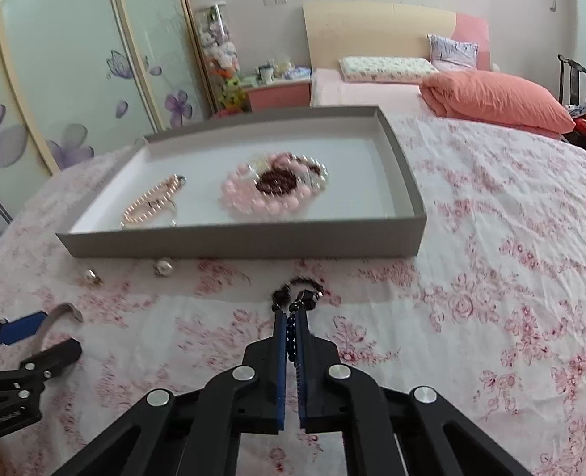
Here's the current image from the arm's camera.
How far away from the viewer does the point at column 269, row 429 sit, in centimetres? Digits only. 6.2
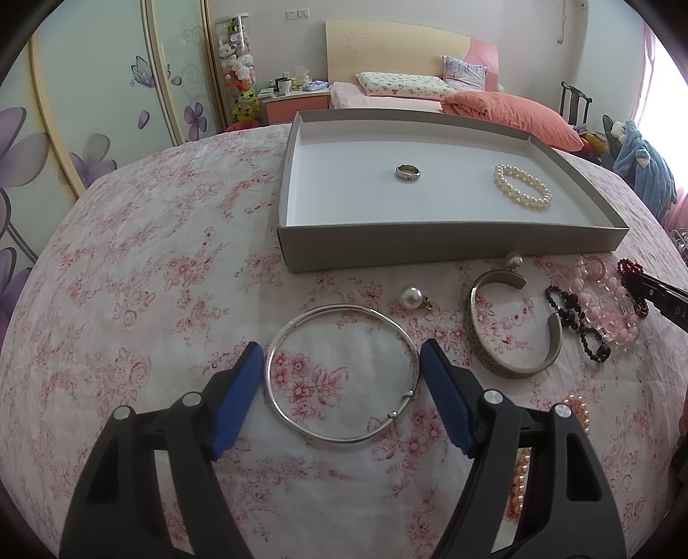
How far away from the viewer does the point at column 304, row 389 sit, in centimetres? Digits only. 11.3
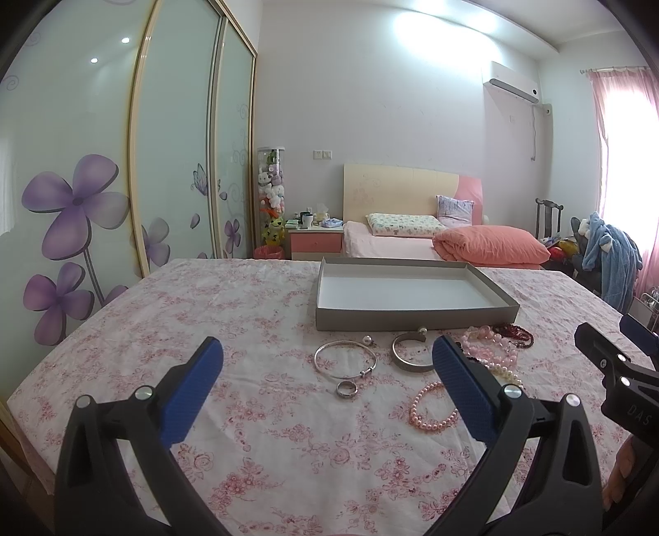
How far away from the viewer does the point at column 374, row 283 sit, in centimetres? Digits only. 48.2
